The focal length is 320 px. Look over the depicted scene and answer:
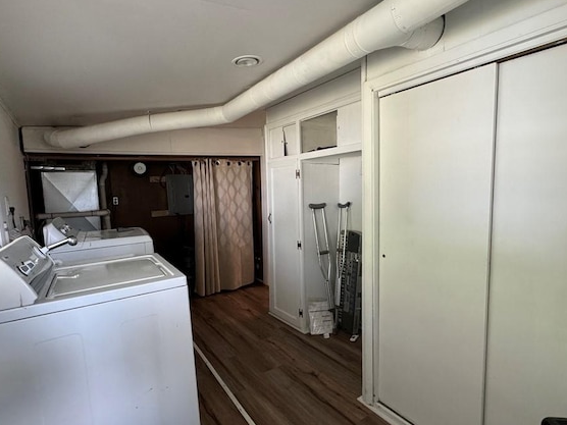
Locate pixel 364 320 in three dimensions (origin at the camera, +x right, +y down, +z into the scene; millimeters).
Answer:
(532, 708, 2058)

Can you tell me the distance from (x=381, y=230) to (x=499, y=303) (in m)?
0.70

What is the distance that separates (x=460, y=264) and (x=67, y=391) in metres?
1.77

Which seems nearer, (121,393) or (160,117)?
(121,393)

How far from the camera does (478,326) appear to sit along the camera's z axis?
148cm

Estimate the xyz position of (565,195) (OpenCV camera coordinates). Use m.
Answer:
(1.06, -0.06, 1.19)

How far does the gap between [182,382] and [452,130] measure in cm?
173

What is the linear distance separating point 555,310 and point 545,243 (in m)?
0.27

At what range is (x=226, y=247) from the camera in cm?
451

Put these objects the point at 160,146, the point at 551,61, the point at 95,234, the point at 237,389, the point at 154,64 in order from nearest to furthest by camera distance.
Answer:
the point at 551,61
the point at 154,64
the point at 237,389
the point at 95,234
the point at 160,146

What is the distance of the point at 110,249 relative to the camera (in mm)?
2449

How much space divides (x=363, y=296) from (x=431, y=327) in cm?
46

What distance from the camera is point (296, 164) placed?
3.08 metres

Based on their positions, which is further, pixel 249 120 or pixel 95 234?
pixel 249 120

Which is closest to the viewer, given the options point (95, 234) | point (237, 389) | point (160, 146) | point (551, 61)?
point (551, 61)

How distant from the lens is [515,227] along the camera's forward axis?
1338 millimetres

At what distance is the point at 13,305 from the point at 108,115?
8.51 ft

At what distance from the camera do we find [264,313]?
3.68m

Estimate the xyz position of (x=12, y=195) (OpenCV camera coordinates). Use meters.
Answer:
(-2.07, -0.13, 2.47)

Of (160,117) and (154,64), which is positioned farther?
(160,117)

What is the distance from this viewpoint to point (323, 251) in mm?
3217

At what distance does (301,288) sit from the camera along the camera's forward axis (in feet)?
10.4

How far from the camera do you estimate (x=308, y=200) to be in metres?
3.12
